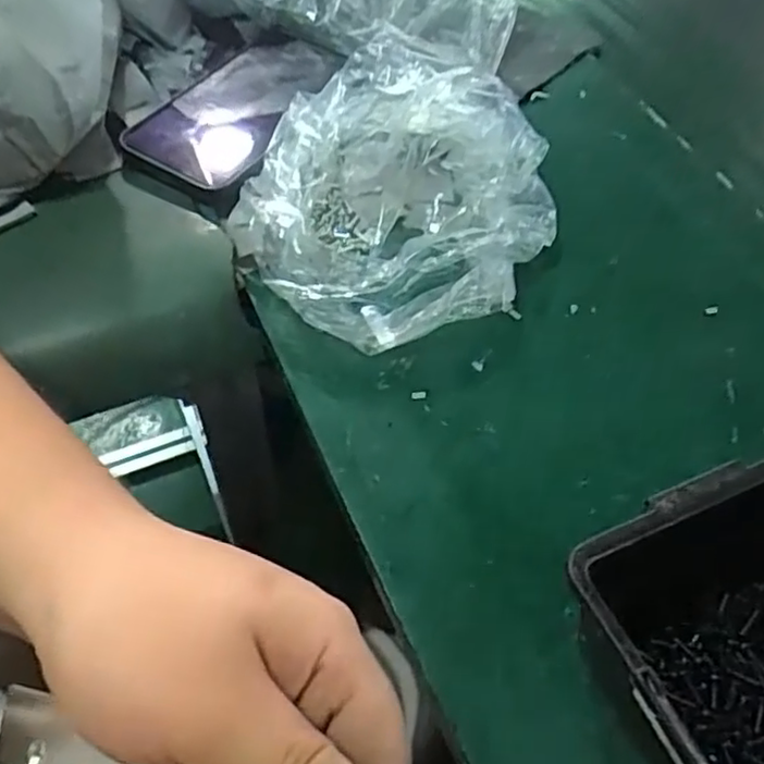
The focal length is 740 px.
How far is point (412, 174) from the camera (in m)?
0.35
